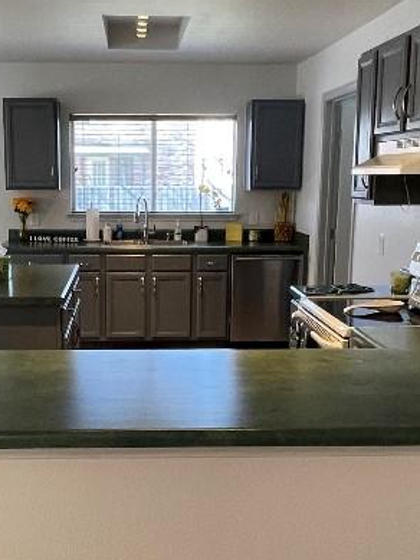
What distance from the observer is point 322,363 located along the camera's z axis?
2.10m

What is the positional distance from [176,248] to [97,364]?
3935 millimetres

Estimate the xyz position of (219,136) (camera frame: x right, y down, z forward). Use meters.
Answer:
(0.08, -1.33, 6.59)

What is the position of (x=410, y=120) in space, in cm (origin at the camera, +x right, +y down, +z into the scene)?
(84, -67, 308)

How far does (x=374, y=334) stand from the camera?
8.82 ft

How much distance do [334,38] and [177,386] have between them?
396cm

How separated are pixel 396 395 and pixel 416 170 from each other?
4.35 feet

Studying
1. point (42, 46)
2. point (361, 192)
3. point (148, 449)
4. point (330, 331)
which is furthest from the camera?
point (42, 46)

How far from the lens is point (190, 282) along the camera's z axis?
597cm

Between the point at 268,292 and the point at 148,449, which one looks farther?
the point at 268,292

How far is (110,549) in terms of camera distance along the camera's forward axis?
163 centimetres

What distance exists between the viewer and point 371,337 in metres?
2.66

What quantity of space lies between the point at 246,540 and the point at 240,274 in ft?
14.4

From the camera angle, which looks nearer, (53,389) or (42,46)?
(53,389)

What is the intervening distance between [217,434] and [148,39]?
464 cm

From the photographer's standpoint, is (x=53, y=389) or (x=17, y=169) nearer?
(x=53, y=389)

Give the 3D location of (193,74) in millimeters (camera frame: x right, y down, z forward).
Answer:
(-161, -1858, 6432)

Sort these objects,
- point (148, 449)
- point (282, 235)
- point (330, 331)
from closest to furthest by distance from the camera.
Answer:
point (148, 449) → point (330, 331) → point (282, 235)

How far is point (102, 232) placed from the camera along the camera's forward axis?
6259mm

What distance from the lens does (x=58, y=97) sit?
20.7 feet

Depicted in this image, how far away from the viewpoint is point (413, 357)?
88.8 inches

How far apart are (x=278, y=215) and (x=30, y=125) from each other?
93.4 inches

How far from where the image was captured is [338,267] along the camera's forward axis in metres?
5.52
